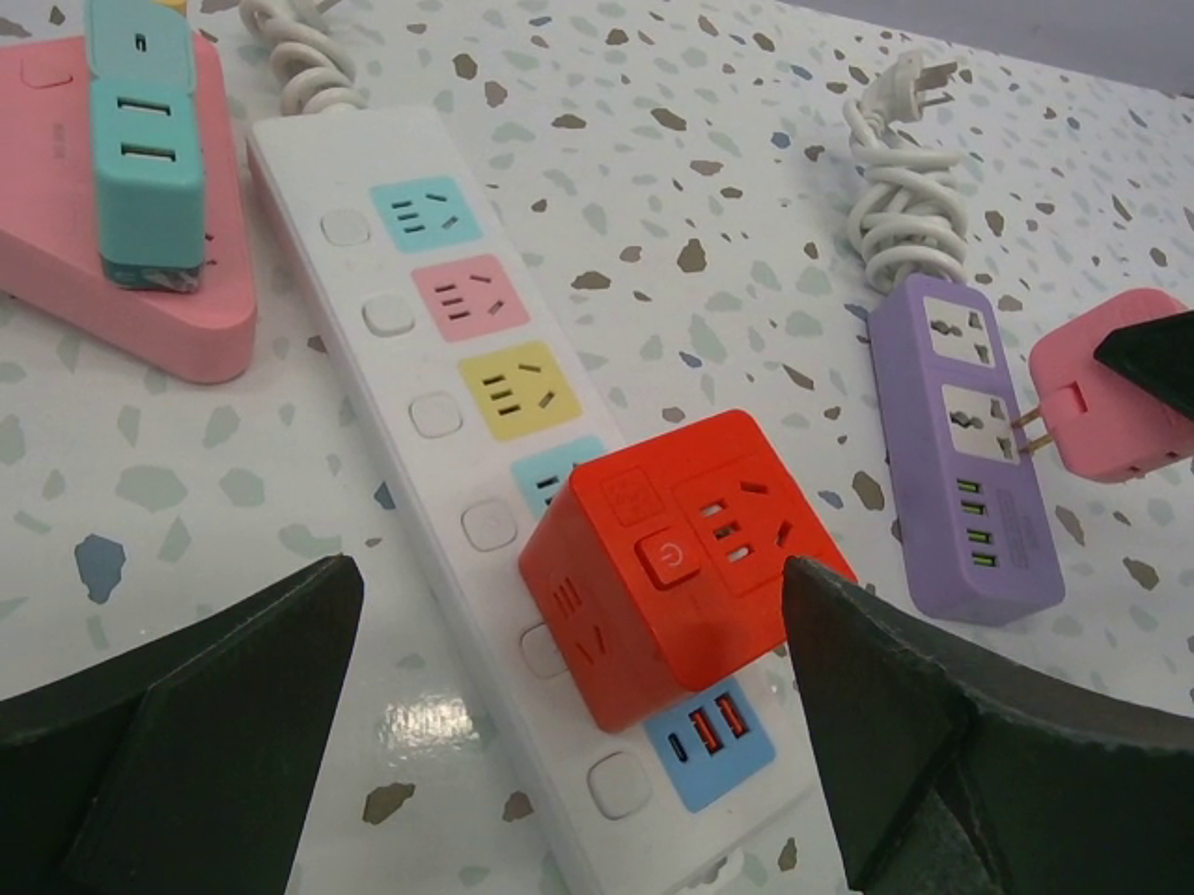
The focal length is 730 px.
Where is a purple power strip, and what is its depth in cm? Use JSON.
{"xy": [980, 558], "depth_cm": 27.8}
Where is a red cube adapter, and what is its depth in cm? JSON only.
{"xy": [653, 560], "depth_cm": 16.6}
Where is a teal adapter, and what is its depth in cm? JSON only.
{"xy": [146, 157], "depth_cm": 19.4}
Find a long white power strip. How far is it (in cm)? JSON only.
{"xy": [458, 364], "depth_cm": 24.8}
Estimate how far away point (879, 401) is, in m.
0.34
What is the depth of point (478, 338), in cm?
25.6
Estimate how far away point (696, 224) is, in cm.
36.7
